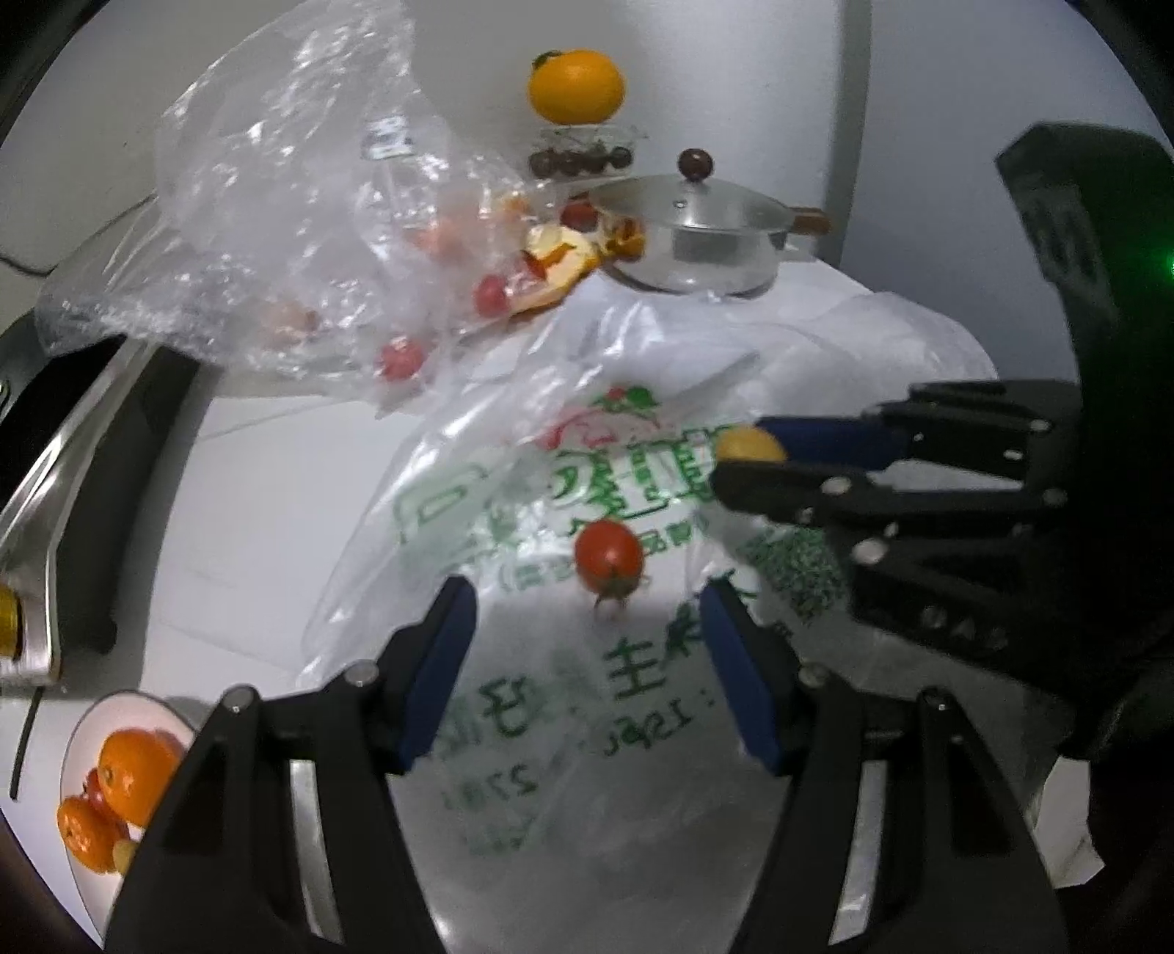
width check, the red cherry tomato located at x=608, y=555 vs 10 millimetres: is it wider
yep

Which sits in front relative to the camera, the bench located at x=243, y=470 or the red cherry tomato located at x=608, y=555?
red cherry tomato

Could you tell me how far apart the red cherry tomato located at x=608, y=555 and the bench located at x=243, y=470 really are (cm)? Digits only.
23.3

